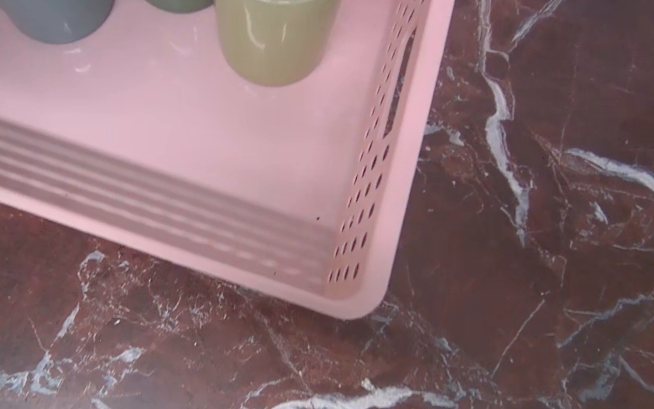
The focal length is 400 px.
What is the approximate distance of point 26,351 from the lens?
0.701 ft

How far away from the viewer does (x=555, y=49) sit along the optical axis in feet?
1.124

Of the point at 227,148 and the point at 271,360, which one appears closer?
the point at 271,360

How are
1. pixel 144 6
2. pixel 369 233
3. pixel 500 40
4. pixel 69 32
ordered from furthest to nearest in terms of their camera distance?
pixel 500 40
pixel 144 6
pixel 69 32
pixel 369 233

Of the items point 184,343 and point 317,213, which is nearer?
point 184,343

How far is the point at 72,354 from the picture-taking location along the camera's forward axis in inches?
8.65

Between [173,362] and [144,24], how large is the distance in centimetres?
22.3

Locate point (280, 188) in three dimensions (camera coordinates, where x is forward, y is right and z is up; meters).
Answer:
(0.271, -0.033, 0.010)

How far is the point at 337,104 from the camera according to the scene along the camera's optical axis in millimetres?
293

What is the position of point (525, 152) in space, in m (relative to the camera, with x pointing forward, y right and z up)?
(0.317, 0.134, 0.032)

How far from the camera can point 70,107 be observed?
253 mm

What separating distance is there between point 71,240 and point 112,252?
0.028 m

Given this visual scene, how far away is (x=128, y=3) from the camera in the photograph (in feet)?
0.913

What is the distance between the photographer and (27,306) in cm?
22.0

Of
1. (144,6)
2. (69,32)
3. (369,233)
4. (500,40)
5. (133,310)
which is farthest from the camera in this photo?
(500,40)

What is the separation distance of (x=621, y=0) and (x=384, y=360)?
1.030ft

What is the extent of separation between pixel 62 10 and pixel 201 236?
0.538 ft

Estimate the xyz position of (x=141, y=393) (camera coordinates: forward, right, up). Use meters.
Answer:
(0.224, -0.115, -0.110)

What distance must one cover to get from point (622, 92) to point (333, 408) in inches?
11.71

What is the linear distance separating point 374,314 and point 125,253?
167 millimetres

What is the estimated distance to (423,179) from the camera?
0.974ft

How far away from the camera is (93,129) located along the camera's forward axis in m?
0.253

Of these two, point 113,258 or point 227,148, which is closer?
point 113,258
